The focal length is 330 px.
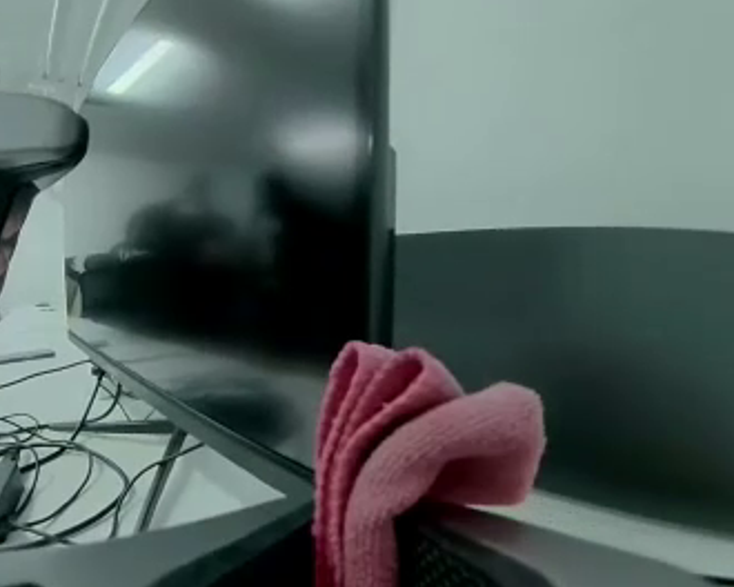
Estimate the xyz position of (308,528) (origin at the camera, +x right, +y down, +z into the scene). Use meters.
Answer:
(-0.016, 0.066, 0.080)

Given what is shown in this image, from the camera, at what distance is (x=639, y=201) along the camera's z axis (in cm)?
28.9

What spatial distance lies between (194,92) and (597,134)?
382 mm

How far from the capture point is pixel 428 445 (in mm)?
85

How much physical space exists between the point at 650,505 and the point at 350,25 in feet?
1.36

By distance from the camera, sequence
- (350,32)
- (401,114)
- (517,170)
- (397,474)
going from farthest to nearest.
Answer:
(401,114)
(517,170)
(350,32)
(397,474)

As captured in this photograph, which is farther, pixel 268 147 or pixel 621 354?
pixel 621 354

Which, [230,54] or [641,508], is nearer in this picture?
[230,54]

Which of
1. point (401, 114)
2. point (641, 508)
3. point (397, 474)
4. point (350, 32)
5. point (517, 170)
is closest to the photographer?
point (397, 474)

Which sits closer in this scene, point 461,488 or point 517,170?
point 461,488

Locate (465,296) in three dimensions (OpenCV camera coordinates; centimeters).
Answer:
(10.3, 0.2, 34.4)

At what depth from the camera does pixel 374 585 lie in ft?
0.24

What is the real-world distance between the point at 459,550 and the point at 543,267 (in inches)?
11.47

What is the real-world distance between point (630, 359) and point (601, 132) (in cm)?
24.2

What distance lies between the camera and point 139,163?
0.23 meters

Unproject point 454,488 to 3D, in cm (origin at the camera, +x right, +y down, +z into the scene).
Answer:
(2.8, 6.1, 9.3)

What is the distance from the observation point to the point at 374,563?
75 mm

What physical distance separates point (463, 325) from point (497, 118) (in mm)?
263

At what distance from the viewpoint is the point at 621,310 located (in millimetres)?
256

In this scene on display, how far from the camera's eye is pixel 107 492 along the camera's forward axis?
0.22m

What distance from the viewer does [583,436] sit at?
26.4cm

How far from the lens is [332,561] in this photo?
76 millimetres

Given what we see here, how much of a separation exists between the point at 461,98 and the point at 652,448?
17.88 inches
